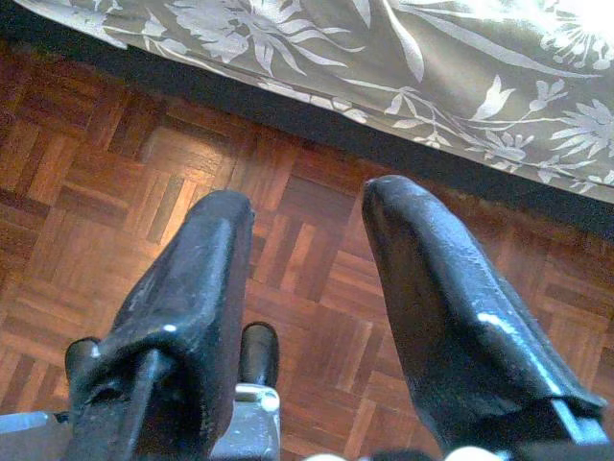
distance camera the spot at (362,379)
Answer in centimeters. Approximately 69.3 cm.
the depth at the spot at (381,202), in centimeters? Approximately 8.9 cm.
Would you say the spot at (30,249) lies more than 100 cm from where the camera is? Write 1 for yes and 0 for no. 0
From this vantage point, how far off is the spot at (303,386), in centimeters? Approximately 69.0 cm.
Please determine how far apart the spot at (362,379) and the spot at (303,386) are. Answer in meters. Approximately 0.107 m.
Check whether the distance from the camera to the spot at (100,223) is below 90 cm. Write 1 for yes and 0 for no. 1
